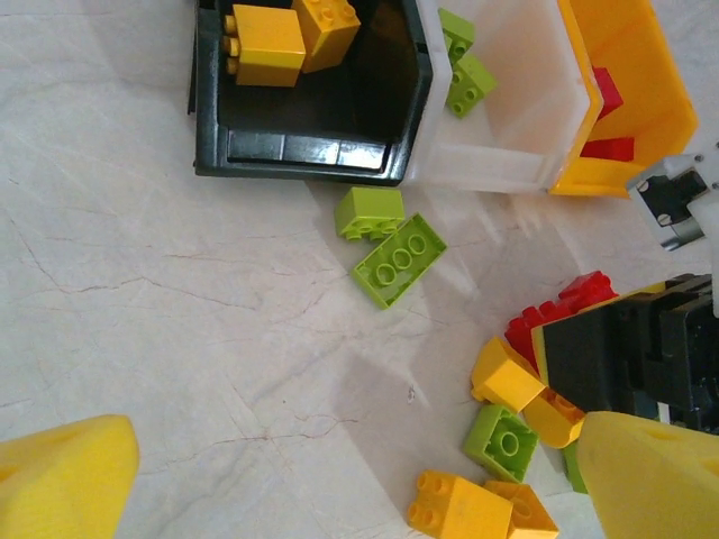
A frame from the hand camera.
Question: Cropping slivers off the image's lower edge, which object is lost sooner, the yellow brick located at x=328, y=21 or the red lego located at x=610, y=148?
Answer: The red lego

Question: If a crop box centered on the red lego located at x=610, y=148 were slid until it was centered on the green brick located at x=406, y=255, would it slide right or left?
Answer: Left

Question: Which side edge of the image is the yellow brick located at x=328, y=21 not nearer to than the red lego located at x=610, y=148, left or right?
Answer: Right

